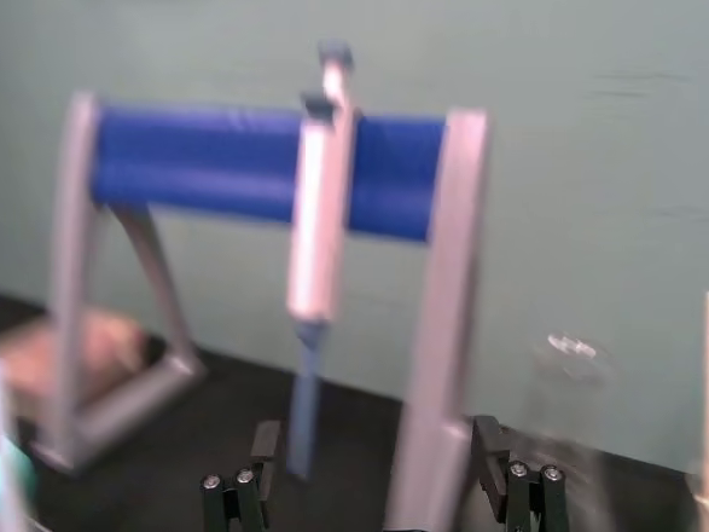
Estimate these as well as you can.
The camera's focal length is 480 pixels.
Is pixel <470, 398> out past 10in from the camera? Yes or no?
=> Yes.
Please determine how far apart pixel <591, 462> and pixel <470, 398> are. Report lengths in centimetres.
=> 46.0cm.
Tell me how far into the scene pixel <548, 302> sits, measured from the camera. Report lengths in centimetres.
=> 61.7cm.
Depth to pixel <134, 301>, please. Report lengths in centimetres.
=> 99.9cm.
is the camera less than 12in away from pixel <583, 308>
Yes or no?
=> No.
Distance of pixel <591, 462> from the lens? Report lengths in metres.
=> 0.259m.
